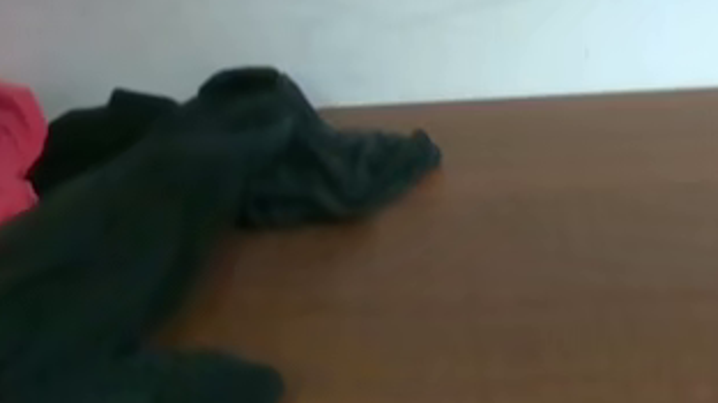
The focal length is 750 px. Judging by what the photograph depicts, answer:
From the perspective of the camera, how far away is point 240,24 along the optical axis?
1.948ft

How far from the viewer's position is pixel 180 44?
0.605m

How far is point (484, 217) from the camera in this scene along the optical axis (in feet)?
1.511

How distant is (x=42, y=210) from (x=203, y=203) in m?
0.082

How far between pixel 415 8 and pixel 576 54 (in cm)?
13.5

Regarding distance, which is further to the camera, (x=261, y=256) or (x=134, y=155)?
(x=261, y=256)

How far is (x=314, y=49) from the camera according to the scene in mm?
601

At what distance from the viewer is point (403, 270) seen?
421 millimetres

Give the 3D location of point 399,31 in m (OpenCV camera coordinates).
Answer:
(0.033, -0.136, 0.589)

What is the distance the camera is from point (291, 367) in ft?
1.192

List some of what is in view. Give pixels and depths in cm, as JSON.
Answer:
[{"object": "black tee", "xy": [83, 321], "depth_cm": 33.7}]

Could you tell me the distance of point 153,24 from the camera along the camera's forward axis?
597mm

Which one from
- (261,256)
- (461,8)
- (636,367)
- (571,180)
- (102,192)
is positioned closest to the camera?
(636,367)

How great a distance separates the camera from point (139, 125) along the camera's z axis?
567 mm

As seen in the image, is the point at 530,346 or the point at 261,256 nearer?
the point at 530,346

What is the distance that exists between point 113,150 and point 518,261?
0.980 ft

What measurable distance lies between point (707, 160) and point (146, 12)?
43.4cm

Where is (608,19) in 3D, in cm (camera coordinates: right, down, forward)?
(19.7, -14.3, 57.5)
